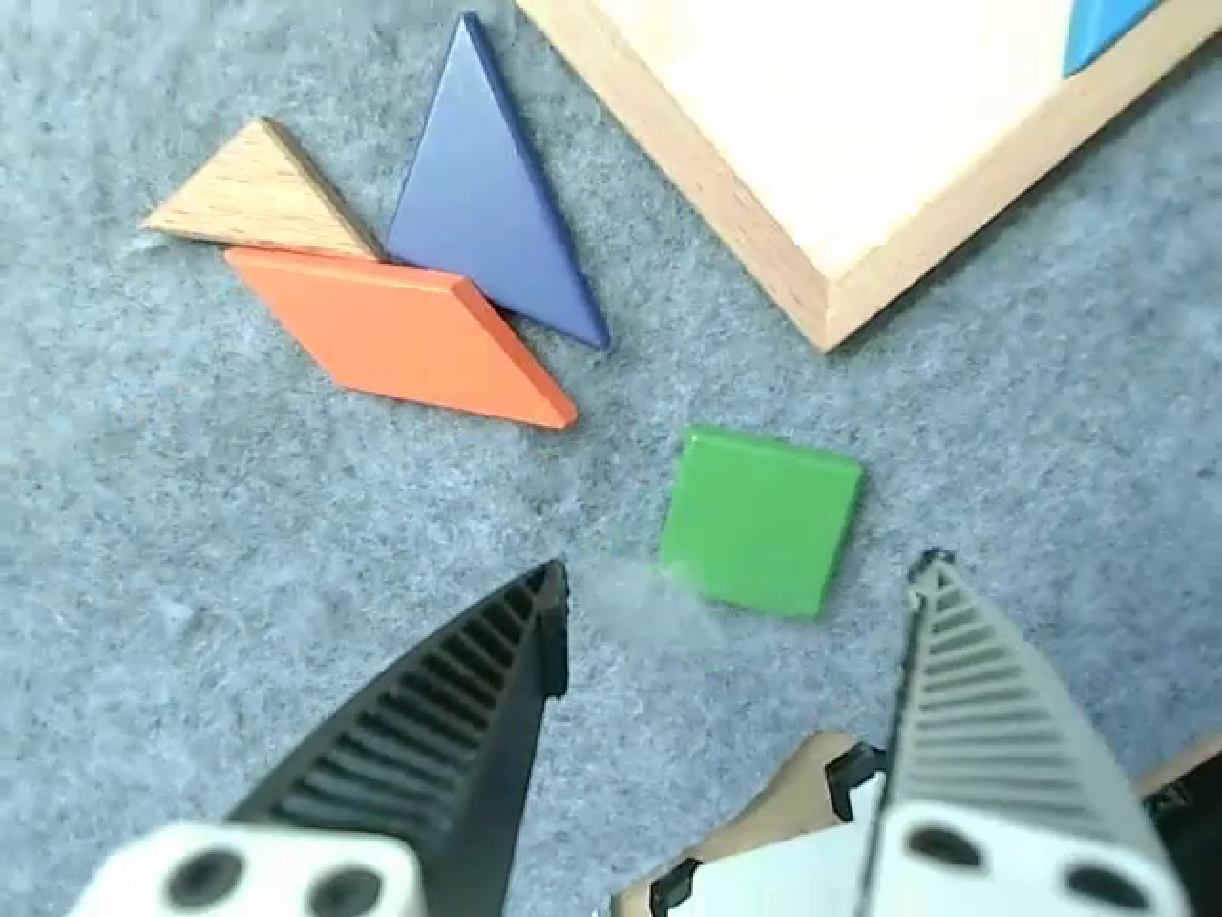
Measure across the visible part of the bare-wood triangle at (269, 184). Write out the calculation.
True size ≈ 2.3 cm
Edges: (262, 246), (276, 123)
Apparent size = sqrt((276 - 262)^2 + (246 - 123)^2) = 124 px
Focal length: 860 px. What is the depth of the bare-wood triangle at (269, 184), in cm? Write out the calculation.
Distance = focal length * true size / apparent size = 860 * 2.3 / 124 = 16.0 cm
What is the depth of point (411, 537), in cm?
18.7
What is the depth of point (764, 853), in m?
0.192
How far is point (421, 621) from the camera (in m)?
0.192
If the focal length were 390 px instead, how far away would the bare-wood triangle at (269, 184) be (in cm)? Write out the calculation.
Distance = focal length * true size / apparent size = 390 * 2.3 / 124 = 7.2 cm
